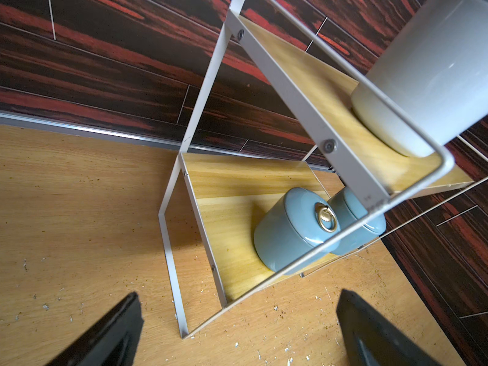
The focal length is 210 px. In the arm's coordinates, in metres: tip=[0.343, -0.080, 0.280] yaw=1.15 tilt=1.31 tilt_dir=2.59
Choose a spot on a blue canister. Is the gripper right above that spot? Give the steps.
Blue canister: pixel (300, 223)
Where the gripper would land: below the picture
Error right in the picture ~ 0.084 m
Error up in the picture ~ 0.089 m
Picture right, in the arm's axes = (cos(yaw), sin(yaw)) = (cos(1.15), sin(1.15)) = (0.408, 0.913)
Picture up, in the arm's axes = (-sin(yaw), cos(yaw)) = (-0.913, 0.408)
Move = error right * picture right + error up * picture up = 0.084 * (0.408, 0.913) + 0.089 * (-0.913, 0.408) = (-0.047, 0.113) m
New position = tip + move = (0.343, -0.080) + (-0.047, 0.113) = (0.296, 0.033) m
Length of the move = sqrt((-0.047)**2 + 0.113**2) = 0.122 m
Lined up (within 0.02 m)? 0.122 >= 0.02, so no
